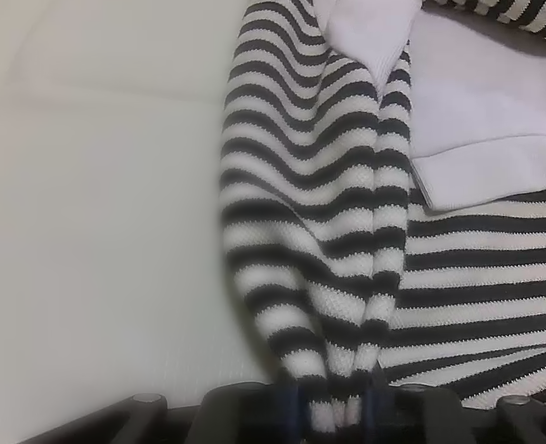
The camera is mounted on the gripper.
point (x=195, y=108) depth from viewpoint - 21.4 cm
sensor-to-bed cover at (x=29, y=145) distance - 20.3 cm
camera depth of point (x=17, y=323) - 17.4 cm
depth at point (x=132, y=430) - 8.0 cm
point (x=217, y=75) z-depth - 22.2 cm
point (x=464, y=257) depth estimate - 18.8 cm
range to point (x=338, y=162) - 17.7 cm
